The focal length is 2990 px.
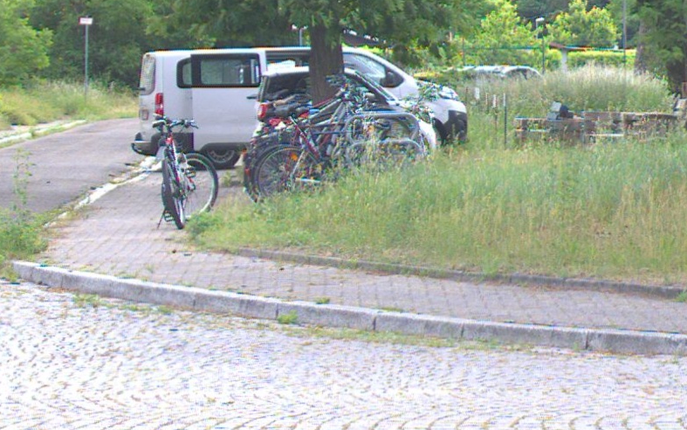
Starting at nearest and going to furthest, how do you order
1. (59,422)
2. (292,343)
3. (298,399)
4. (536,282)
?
1. (59,422)
2. (298,399)
3. (292,343)
4. (536,282)

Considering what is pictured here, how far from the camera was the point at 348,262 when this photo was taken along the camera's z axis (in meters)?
21.7

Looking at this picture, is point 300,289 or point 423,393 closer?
point 423,393

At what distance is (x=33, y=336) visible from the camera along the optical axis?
57.2ft

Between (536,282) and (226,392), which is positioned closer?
(226,392)

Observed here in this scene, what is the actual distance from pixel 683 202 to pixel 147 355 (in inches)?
367

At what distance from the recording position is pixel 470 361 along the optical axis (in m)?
15.9

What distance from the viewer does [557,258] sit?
67.1 feet

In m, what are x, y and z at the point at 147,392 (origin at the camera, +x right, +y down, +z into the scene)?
(-0.91, 0.82, 14.03)

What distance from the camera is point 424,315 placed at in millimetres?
18204

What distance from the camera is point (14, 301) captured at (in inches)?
793

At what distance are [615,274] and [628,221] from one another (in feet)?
14.6

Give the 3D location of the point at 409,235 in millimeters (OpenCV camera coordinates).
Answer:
(494, 151, 22310)

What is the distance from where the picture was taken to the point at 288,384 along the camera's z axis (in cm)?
1445

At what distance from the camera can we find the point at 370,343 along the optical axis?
1706 centimetres

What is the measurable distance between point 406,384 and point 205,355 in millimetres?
2034

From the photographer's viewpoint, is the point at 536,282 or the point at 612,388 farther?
the point at 536,282

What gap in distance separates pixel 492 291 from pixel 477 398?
6032 mm

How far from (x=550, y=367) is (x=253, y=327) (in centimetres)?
314

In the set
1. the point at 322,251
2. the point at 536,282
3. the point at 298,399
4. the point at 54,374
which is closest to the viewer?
the point at 298,399

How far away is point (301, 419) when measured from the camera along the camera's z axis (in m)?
12.7

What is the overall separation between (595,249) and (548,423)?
7.77 m

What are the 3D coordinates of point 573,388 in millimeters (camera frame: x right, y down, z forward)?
(1081, 811, 14101)
